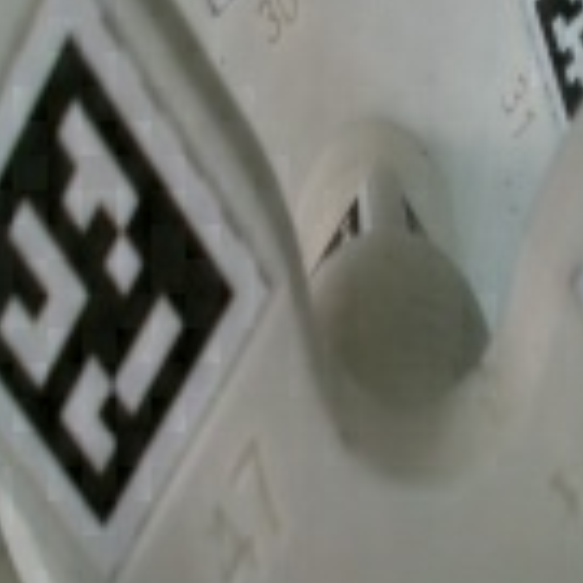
Taking 21 centimetres as the threshold, is the surface at [360, 148] beyond it from the camera? (yes/no)
=> No
How far does the surface at [567, 92] lie from the point of view of this shot? Answer in cm.
=> 16.4 centimetres
depth of the surface at [446, 88]
Answer in cm.
=> 16.5 centimetres
Checking: how far is the surface at [485, 576] from my camera right now? Answer in cm.
=> 6.5 centimetres
depth of the surface at [503, 6]
Answer in cm.
=> 16.0 centimetres
What's the as-the-crow-flies distance from the surface at [503, 6] to the surface at [485, 6]? Answer in cm.
=> 0.4 centimetres
What's the camera depth reading for the surface at [485, 6]? Answer in cm.
=> 16.1 centimetres
